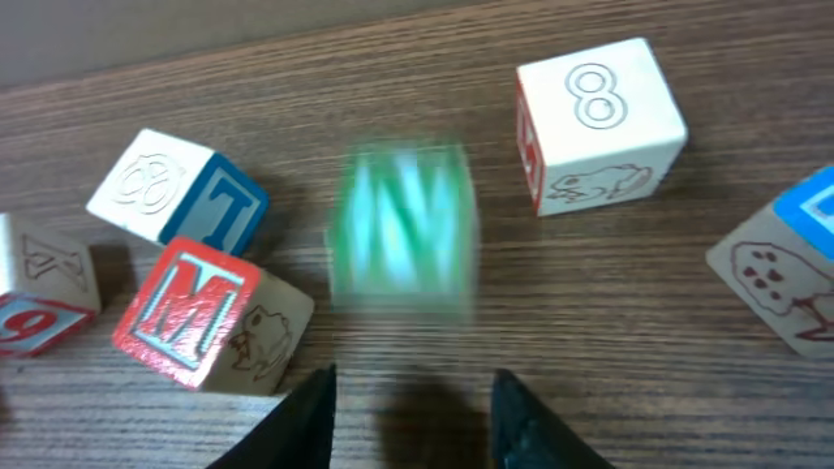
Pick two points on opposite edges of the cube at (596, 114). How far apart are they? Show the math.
Actual size ≈ 3.9 cm
Endpoints: (581, 51), (617, 200)
Size in the image = √((617 − 581)² + (200 − 51)²) = 153 px
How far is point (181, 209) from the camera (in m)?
0.11
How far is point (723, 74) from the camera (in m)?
0.13
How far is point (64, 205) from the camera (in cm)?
16.5
